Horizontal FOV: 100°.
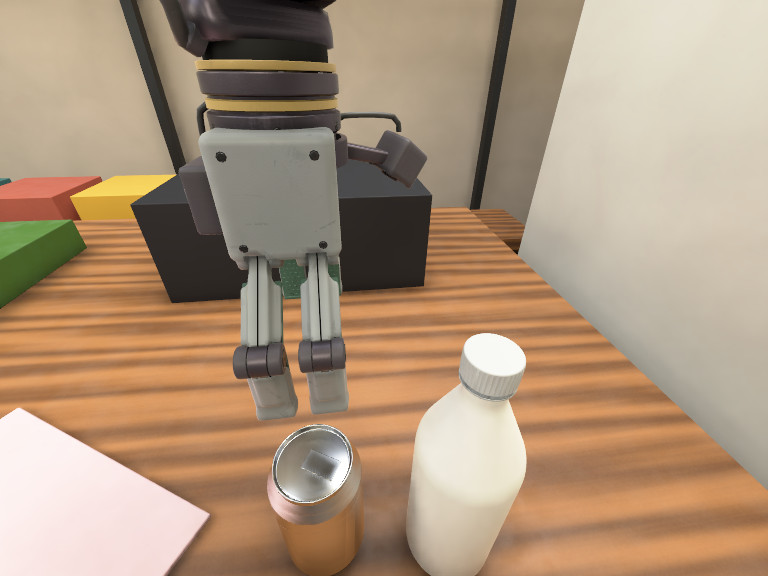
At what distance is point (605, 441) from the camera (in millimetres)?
364

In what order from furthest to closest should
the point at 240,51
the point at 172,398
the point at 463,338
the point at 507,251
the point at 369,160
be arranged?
the point at 507,251, the point at 463,338, the point at 172,398, the point at 369,160, the point at 240,51

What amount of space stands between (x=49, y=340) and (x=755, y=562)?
2.834ft

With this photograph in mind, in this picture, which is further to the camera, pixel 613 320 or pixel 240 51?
pixel 613 320

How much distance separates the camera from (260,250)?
6.24 inches

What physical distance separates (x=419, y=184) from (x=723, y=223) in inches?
16.99

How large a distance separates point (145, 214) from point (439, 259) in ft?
1.779

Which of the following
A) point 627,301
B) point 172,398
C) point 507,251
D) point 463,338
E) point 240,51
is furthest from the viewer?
point 507,251

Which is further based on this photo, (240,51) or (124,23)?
(124,23)

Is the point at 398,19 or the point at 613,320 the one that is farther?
the point at 398,19

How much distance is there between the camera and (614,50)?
582mm

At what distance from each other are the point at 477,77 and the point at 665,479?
5.670 ft

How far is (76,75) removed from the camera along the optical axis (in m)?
1.347

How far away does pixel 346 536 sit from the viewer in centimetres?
23.3

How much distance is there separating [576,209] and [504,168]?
1.249 metres

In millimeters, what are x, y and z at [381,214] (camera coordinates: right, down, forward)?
(-4, -122, 540)

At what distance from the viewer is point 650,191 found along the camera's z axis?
1.749ft

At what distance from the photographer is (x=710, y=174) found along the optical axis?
0.446m

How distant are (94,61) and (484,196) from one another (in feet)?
6.248

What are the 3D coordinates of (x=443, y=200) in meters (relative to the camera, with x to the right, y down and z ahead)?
(0.343, -0.505, 1.867)

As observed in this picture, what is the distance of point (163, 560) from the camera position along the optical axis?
26.5cm

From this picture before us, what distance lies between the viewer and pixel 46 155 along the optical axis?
4.862ft

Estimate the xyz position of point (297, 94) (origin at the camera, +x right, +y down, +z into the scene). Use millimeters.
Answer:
(-36, -81, 136)
